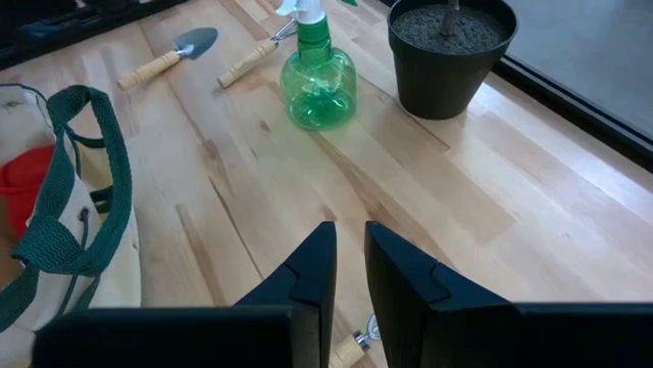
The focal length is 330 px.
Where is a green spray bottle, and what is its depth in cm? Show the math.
Location: (318, 82)
Endpoints: (283, 66), (352, 63)
Span in pixels = √((352 − 283)² + (66 − 63)²) = 69 px
Real span ≈ 7.5 cm
Depth = focal length × real span ÷ span in pixels = 330 × 7.5 ÷ 69 = 35.9 cm
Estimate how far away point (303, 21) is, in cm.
30.3
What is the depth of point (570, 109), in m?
0.353
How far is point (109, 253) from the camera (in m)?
0.178
